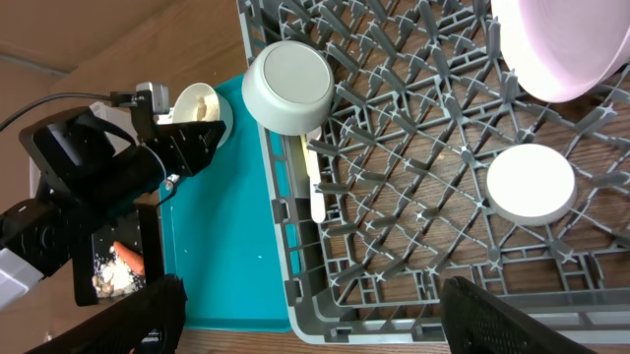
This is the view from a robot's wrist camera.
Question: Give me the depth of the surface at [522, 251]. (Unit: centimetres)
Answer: 32.8 centimetres.

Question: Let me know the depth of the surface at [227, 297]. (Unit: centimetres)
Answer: 53.6 centimetres.

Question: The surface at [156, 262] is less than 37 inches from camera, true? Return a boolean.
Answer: True

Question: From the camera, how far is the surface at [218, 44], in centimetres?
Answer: 59.3 centimetres.

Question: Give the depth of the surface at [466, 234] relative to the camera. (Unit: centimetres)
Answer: 35.4 centimetres.

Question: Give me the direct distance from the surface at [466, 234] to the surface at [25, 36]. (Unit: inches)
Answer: 41.5 inches.

